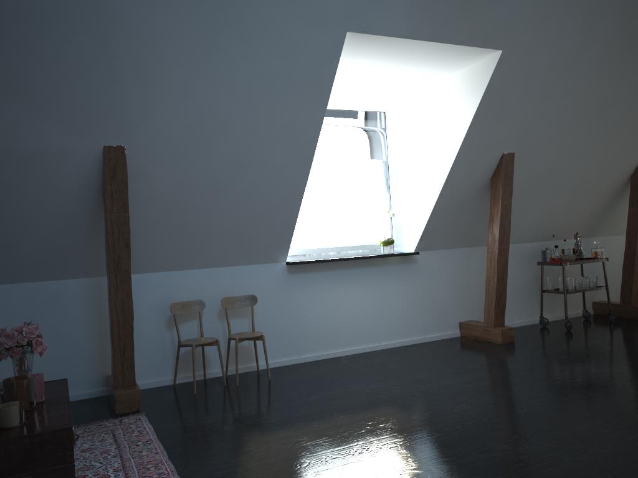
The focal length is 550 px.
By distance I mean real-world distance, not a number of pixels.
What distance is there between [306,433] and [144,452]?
926 millimetres

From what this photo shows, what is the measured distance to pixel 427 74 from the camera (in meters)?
5.06

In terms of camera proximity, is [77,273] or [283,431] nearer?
[283,431]

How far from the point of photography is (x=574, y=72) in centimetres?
496

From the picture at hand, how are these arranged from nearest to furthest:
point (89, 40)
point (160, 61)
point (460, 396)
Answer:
point (89, 40) < point (160, 61) < point (460, 396)

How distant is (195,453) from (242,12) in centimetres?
268

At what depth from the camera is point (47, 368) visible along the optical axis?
168 inches

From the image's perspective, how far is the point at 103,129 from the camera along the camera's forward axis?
12.0 feet

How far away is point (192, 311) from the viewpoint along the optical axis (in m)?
4.66

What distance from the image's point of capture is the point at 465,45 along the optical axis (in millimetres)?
4325

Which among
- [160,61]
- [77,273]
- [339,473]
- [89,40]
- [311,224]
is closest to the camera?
[339,473]

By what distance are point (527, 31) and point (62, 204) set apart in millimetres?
3818

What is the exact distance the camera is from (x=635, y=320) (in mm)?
6286

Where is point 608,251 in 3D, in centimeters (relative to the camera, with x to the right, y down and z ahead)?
(369, 16, 705)

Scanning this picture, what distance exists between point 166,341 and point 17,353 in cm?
212

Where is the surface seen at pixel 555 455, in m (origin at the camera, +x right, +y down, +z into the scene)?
(1.17, 1.08, 2.74)

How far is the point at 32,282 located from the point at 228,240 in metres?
1.54

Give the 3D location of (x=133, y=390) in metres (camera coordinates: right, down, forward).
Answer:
(-1.32, 1.08, 3.94)

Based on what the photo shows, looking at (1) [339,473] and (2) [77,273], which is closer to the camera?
(1) [339,473]

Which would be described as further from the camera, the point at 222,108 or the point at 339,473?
the point at 222,108

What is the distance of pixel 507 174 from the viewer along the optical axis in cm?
535

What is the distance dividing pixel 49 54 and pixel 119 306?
1.71 m

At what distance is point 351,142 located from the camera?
11477mm
